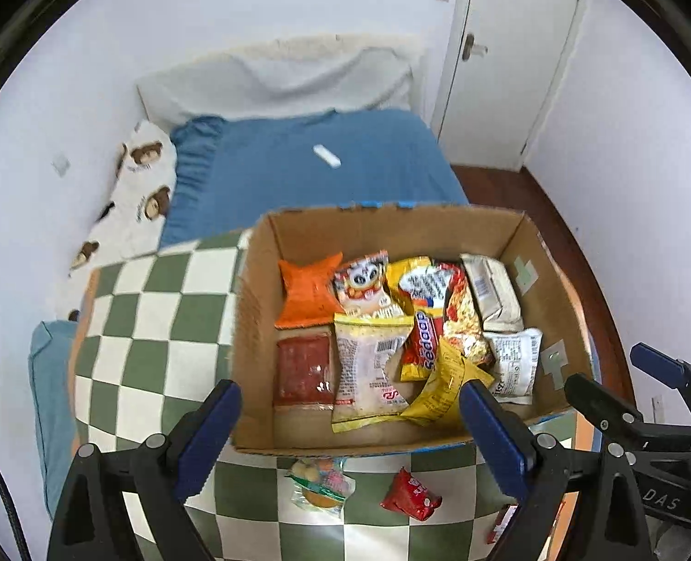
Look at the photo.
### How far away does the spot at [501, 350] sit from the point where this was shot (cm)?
Approx. 28.2 cm.

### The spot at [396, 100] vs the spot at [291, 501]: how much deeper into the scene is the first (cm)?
Approx. 112.2 cm.

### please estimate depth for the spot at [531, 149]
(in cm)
Approx. 180.4 cm.

